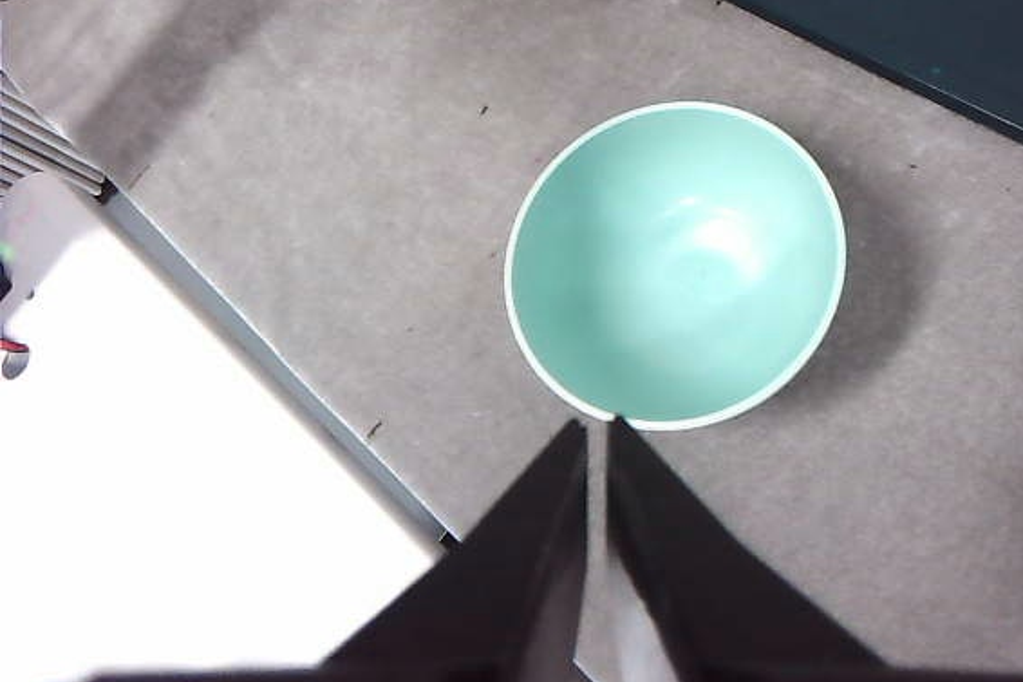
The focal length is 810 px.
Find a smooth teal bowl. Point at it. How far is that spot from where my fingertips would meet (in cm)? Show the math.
Where the fingertips would meet: pixel (599, 444), depth ≈ 12.3 cm
Smooth teal bowl: pixel (676, 252), depth ≈ 33.8 cm
Ahead = object depth - fingertip depth = 33.8 - 12.3 = 21.5 cm
Right of the fingertips ≈ 3.4 cm
Down from the fingertips ≈ -2.8 cm
Distance = sqrt(ahead^2 + right^2 + down^2) = sqrt(21.5^2 + 3.4^2 + (-2.8)^2) = 21.9 cm
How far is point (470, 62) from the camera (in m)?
0.412
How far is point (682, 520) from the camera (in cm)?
8.9
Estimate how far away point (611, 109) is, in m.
0.376
